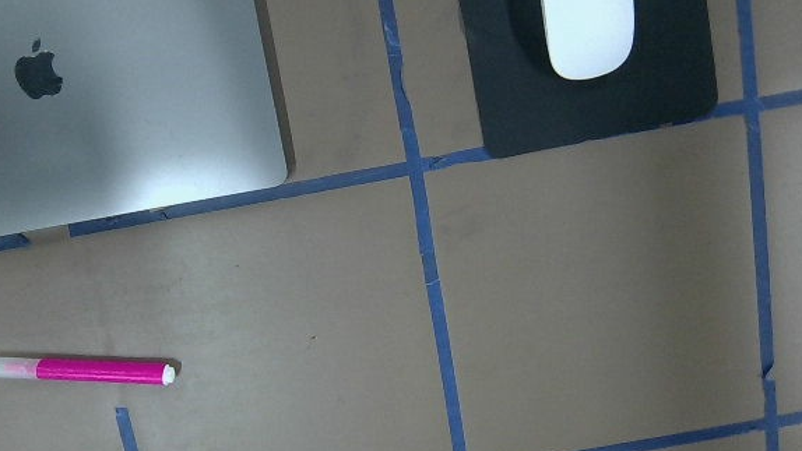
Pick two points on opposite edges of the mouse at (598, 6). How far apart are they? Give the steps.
True size ≈ 6.2 cm
Opposite edges: (540, 6), (633, 6)
Apparent size = 633 − 540 = 93 px
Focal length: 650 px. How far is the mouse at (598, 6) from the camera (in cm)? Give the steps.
Distance from the camera = focal length × true size / apparent size = 650 × 6.2 / 93 = 43.3 cm
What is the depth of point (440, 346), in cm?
48.1
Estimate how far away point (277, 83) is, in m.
0.44
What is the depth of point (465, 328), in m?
0.48
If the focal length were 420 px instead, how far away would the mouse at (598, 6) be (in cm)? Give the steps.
Distance from the camera = focal length × true size / apparent size = 420 × 6.2 / 93 = 28.0 cm
